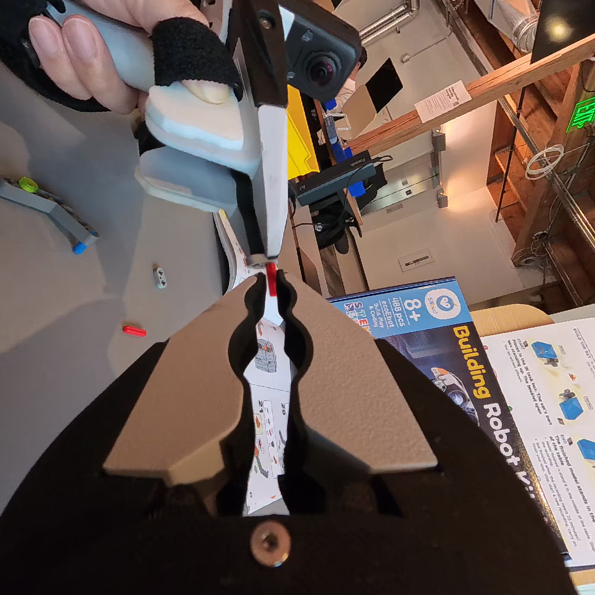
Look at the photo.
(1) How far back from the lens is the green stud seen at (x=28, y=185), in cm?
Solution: Its depth is about 16.2 cm.
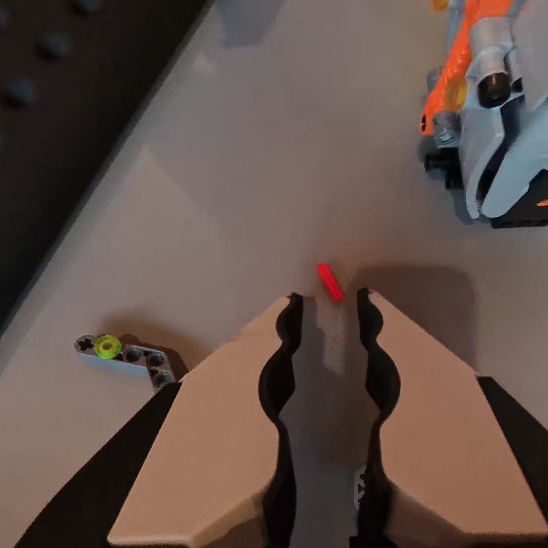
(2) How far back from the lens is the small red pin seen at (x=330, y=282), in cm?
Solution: Its depth is about 15.6 cm.
